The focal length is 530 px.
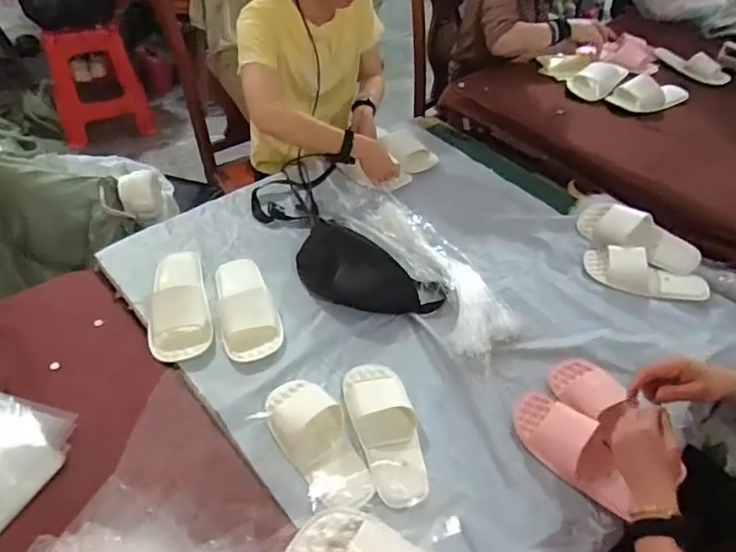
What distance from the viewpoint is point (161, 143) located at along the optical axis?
7.145 ft

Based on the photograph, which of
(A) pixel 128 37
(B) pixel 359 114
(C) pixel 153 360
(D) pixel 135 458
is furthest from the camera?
(A) pixel 128 37

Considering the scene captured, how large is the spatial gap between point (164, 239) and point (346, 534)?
747 mm

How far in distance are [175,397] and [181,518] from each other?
0.148 meters

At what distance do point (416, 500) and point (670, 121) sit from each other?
3.620ft

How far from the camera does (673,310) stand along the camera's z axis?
961 mm

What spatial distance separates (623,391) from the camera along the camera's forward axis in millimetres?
772

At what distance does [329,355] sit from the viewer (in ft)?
2.923

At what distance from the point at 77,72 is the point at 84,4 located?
24.8 centimetres

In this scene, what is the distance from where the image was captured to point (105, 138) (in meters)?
2.237

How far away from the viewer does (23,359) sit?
852 millimetres

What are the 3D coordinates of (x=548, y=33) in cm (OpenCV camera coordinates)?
(45.3, -61.0, 134.3)

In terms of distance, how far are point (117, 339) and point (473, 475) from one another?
608 millimetres

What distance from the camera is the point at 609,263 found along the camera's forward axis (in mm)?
1015

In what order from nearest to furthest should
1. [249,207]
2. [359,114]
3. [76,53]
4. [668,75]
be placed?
[249,207] → [359,114] → [668,75] → [76,53]

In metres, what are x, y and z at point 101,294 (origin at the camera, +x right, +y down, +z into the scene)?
(-0.479, 0.033, 0.962)

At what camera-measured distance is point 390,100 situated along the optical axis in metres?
2.685

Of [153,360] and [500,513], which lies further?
[153,360]

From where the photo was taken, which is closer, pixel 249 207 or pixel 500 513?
pixel 500 513

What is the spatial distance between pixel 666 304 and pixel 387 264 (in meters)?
0.509

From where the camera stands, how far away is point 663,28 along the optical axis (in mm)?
1662

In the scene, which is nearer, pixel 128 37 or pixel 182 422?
pixel 182 422

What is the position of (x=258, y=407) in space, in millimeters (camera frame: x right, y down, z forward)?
(-164, 197, 801)
